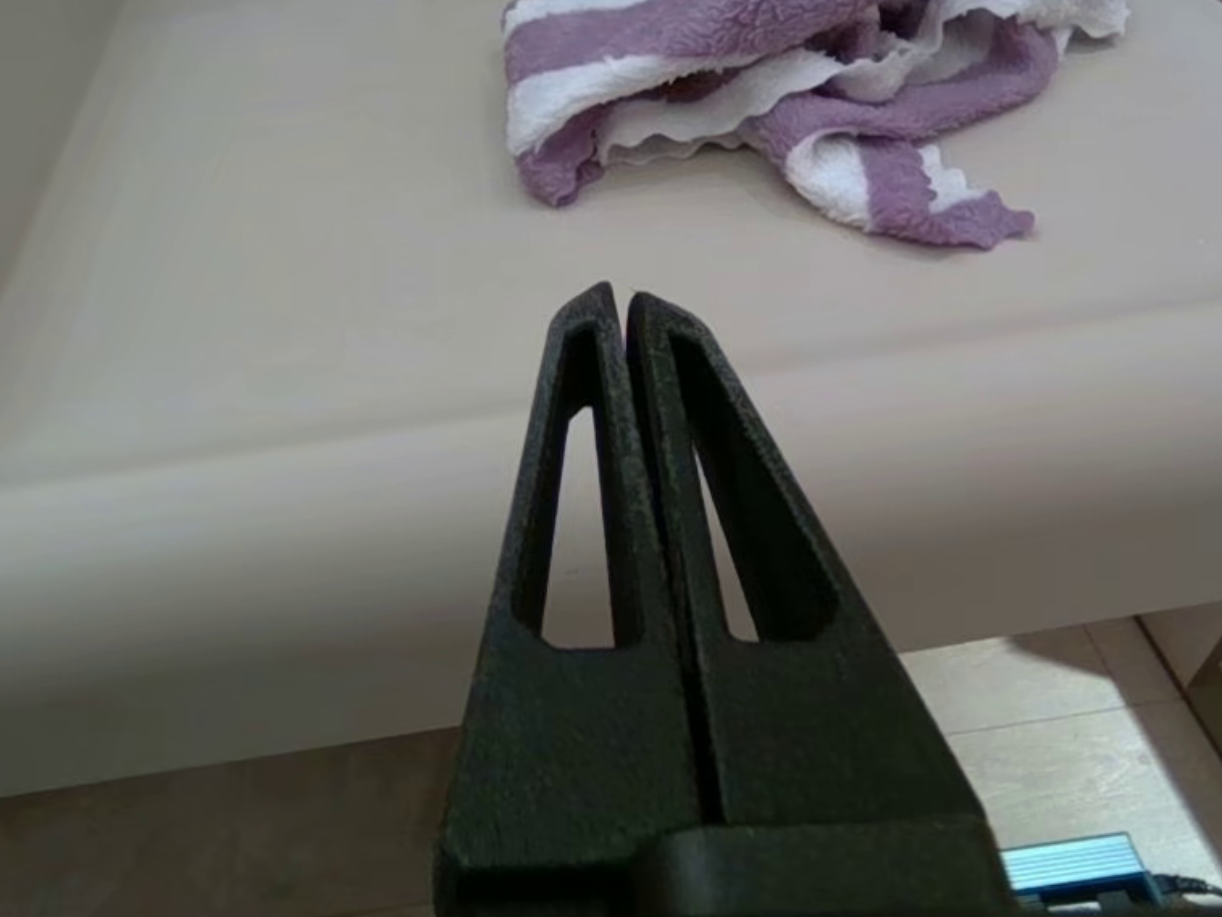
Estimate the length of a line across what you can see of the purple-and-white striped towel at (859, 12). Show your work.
True size ~ 18.2 cm
Opposite edges: (507, 12), (1125, 12)
Apparent size = 1125 - 507 = 618 px
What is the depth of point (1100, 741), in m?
0.954
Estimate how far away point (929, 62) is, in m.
0.298
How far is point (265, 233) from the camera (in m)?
0.277
